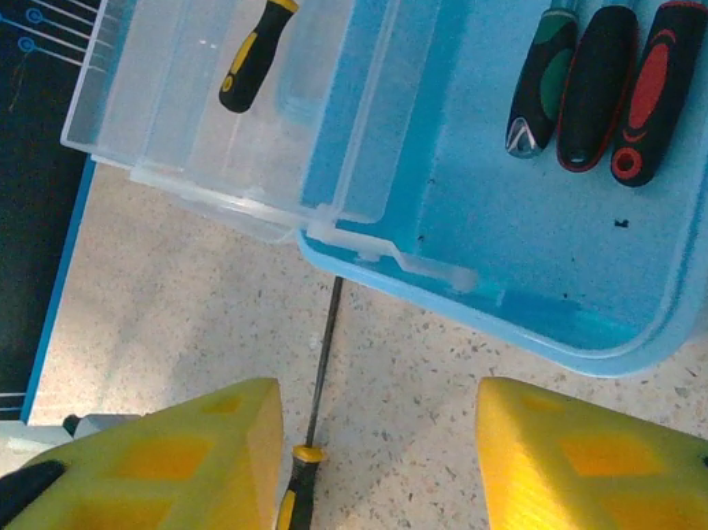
Best lateral move for the gripper to clear the thin shaft at pixel (325,352): right.
camera-frame move from the thin shaft at pixel (325,352) to the lid driver at pixel (259,65): 28 mm left, 150 mm up and 44 mm back
